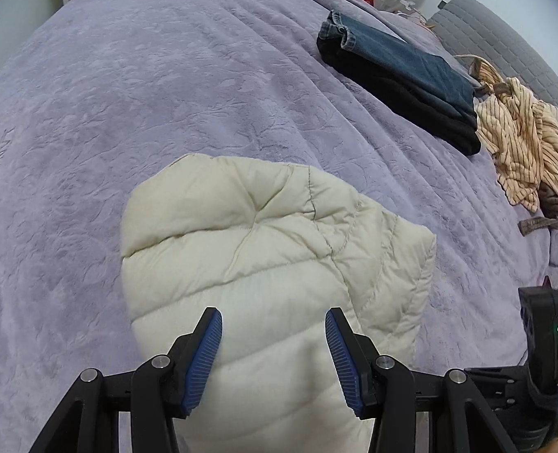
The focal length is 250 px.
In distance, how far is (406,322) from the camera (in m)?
0.16

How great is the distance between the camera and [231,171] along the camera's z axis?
17.0 cm

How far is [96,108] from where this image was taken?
26.2 cm

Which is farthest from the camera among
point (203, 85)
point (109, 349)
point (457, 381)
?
point (203, 85)

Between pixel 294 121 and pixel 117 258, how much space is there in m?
0.28

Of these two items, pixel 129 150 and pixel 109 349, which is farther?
pixel 129 150

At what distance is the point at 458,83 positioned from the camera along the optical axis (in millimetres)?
457

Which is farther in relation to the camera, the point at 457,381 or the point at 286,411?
the point at 286,411

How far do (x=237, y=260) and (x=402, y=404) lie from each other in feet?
0.38

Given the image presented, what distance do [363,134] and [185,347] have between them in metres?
0.39

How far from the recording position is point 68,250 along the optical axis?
0.627 ft

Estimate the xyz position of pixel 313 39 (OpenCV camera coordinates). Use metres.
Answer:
(0.084, -0.449, 0.477)

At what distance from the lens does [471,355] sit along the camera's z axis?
0.28 m

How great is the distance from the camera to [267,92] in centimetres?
34.5

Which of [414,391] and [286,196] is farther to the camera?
[286,196]

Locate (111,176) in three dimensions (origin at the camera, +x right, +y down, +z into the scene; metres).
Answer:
(-0.186, -0.060, 0.234)

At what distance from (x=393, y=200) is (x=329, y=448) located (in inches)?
12.40

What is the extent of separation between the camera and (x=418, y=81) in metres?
0.42

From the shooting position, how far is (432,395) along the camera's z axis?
0.06m

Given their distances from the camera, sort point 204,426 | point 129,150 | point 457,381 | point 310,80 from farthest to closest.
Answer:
point 310,80, point 129,150, point 204,426, point 457,381

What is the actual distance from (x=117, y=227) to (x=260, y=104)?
0.813 ft

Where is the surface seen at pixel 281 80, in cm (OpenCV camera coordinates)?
(0.4, -23.7, 36.2)

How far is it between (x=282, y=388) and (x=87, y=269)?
208mm
